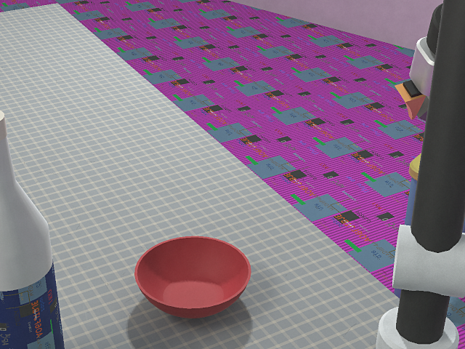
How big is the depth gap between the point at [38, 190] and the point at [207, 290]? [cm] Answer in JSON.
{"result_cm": 19.0}
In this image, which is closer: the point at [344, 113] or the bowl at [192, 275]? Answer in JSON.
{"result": "bowl at [192, 275]"}
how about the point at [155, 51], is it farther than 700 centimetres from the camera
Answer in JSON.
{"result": false}
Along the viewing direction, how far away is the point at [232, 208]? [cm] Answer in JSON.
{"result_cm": 107.3}
